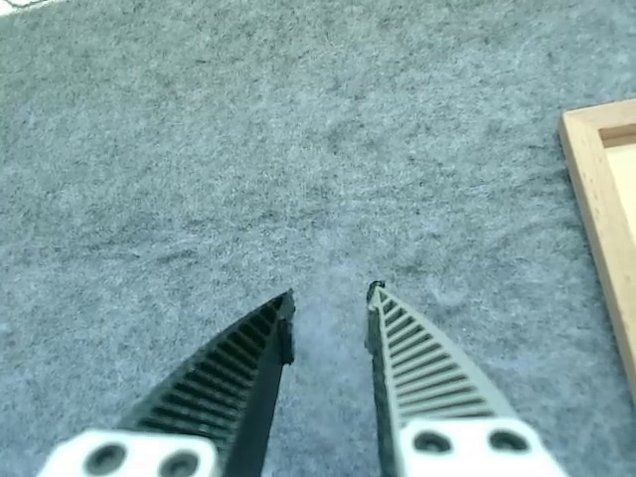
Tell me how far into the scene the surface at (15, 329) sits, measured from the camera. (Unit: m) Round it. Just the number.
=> 0.19
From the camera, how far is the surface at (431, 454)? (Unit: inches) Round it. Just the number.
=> 3
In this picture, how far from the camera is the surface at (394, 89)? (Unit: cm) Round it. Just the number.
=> 18
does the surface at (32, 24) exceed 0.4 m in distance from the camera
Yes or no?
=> no
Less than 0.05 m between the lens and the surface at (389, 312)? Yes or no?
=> no
